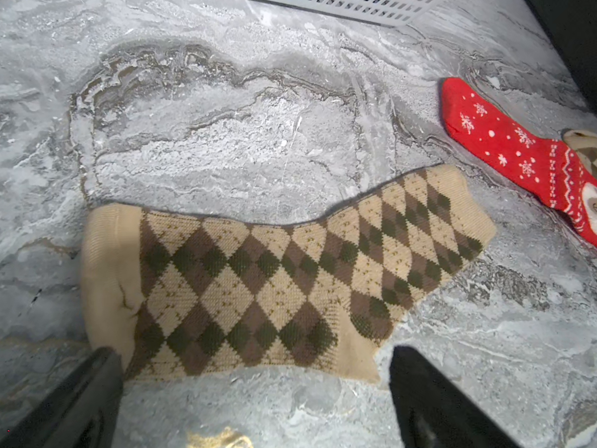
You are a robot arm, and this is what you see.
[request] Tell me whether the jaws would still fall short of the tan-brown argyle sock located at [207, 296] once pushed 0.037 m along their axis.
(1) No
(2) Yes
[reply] 2
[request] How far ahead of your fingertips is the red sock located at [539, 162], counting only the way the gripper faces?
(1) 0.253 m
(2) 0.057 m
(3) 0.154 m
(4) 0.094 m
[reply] 1
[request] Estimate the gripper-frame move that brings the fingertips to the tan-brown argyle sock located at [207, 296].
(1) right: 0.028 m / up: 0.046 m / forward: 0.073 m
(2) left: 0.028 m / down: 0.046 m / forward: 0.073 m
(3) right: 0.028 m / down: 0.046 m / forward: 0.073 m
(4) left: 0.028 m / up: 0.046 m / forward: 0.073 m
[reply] 2
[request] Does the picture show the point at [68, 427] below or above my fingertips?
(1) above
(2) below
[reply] 2
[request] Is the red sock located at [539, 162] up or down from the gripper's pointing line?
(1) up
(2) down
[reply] 2
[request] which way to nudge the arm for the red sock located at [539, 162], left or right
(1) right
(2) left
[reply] 1
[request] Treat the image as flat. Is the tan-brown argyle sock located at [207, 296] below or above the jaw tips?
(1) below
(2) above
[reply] 2
